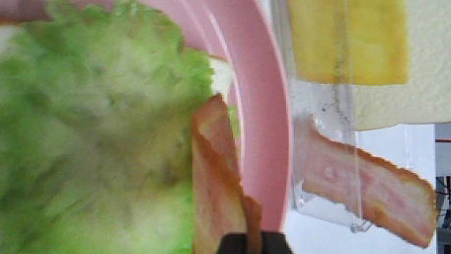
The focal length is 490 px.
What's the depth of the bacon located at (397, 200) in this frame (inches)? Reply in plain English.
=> Relative to the camera, the bacon located at (397, 200) sits at a depth of 11 inches.
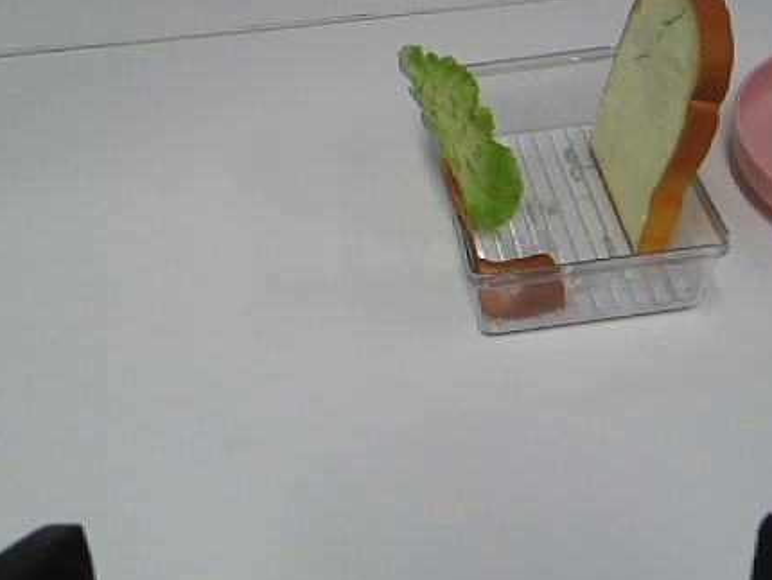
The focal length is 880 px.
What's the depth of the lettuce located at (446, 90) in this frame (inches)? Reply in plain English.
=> Relative to the camera, the lettuce located at (446, 90) sits at a depth of 20 inches.
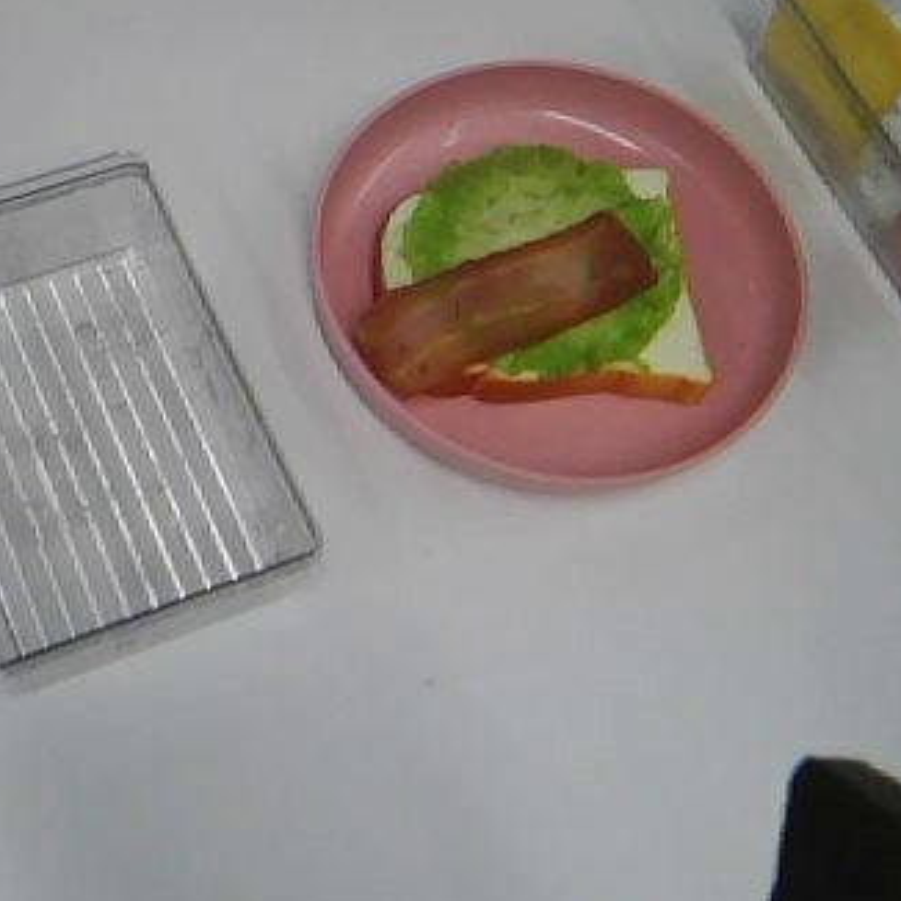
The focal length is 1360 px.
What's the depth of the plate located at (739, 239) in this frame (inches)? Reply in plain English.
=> Relative to the camera, the plate located at (739, 239) sits at a depth of 24 inches.
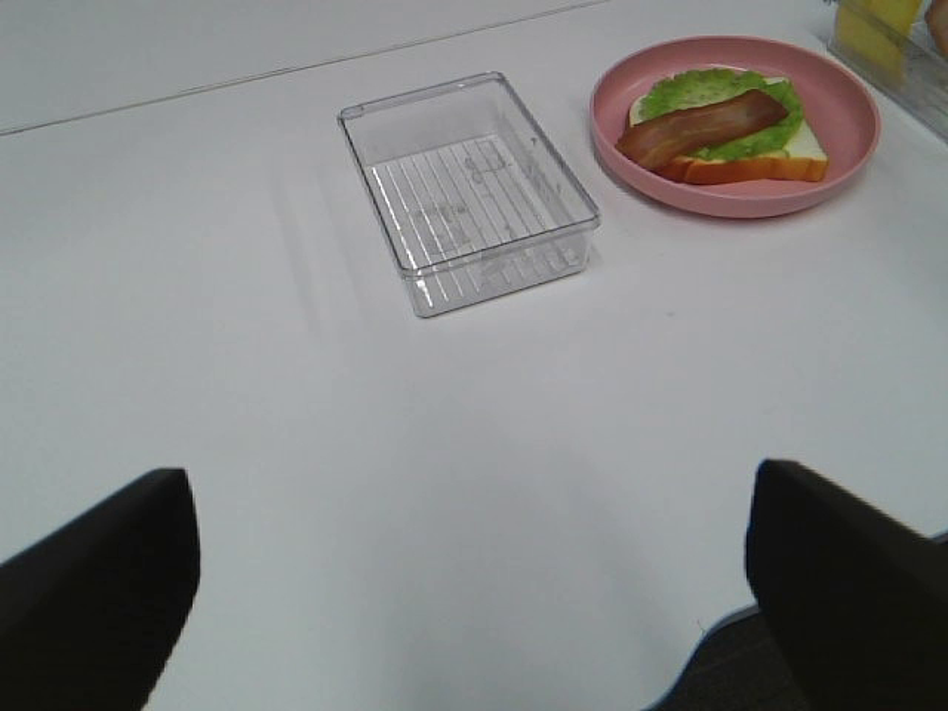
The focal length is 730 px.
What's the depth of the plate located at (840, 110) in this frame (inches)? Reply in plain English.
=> Relative to the camera, the plate located at (840, 110) sits at a depth of 22 inches.
